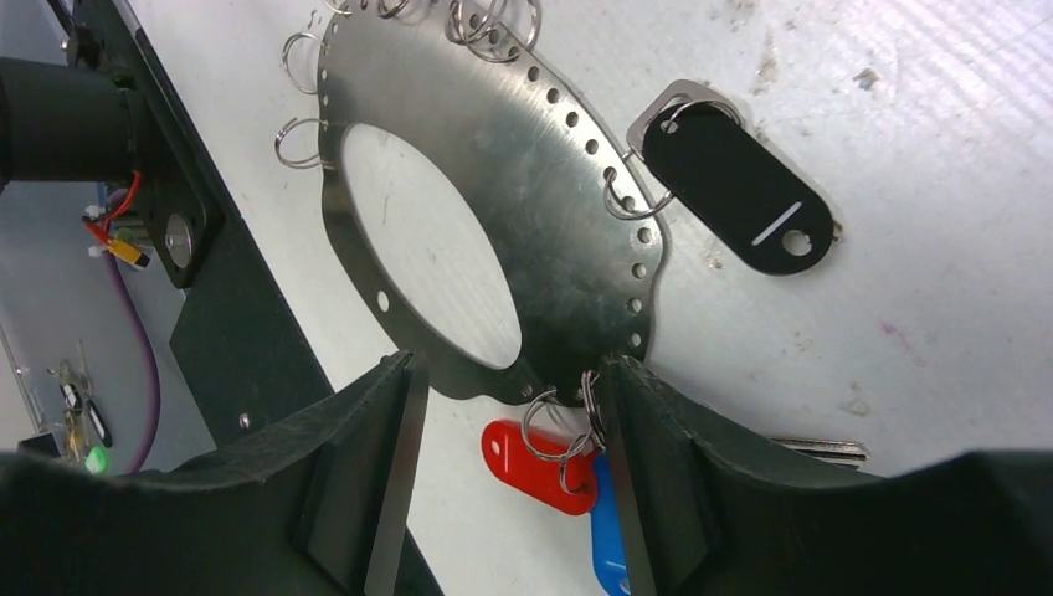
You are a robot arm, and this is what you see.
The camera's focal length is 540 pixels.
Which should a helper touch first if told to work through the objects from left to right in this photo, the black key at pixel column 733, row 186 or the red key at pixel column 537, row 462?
the red key
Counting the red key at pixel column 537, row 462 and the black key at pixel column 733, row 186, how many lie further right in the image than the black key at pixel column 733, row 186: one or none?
none
